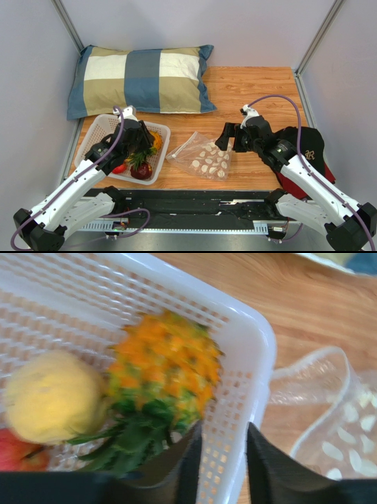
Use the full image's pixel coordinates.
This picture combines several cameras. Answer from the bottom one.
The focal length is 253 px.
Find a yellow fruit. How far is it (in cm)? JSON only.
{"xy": [52, 396], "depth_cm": 18.4}
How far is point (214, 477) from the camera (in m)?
0.247
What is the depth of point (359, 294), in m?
0.411
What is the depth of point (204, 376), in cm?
22.3
